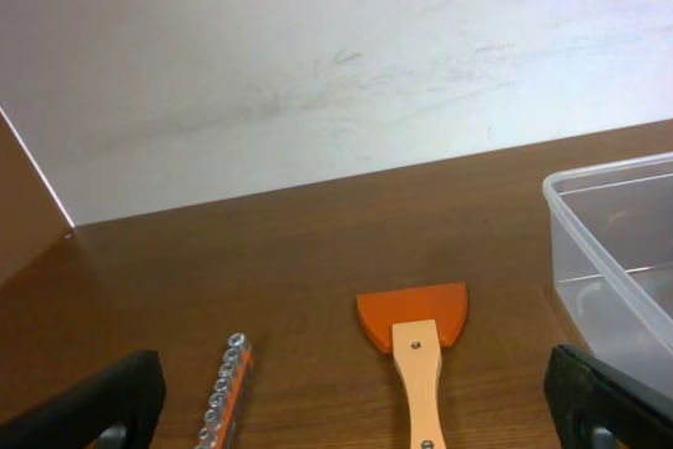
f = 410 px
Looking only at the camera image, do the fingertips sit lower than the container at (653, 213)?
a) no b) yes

b

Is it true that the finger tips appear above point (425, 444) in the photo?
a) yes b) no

a

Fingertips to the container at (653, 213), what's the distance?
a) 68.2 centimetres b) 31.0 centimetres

b

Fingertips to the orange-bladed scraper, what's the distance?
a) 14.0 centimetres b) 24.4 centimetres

b

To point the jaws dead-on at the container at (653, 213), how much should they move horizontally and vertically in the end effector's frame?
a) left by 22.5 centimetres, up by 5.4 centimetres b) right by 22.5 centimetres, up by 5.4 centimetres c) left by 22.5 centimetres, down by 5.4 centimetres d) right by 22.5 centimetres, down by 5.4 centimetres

d

